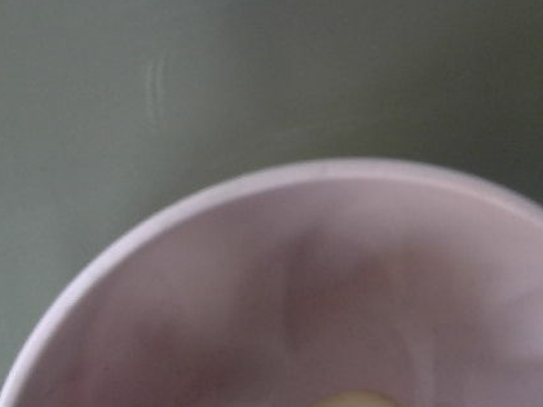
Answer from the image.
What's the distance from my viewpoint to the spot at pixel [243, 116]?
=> 0.155 m
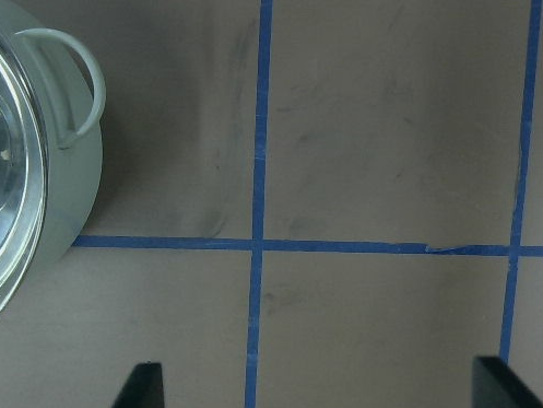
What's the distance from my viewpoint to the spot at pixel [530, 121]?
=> 0.446 m
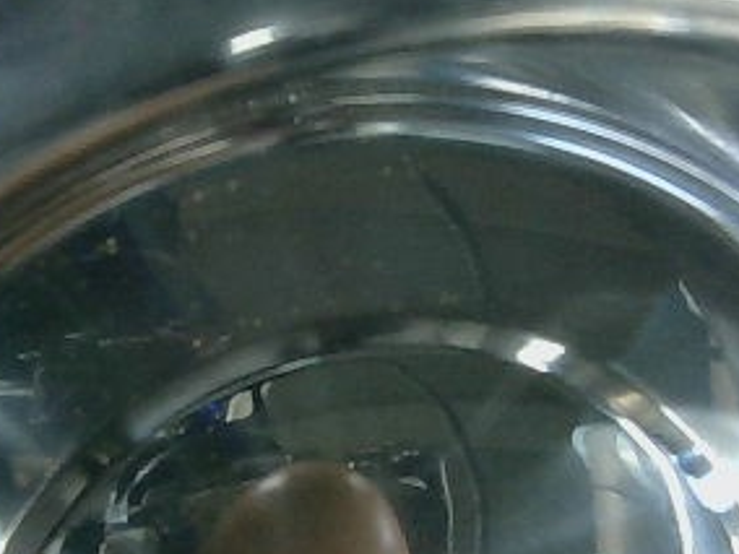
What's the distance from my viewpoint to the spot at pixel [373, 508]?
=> 0.192 m
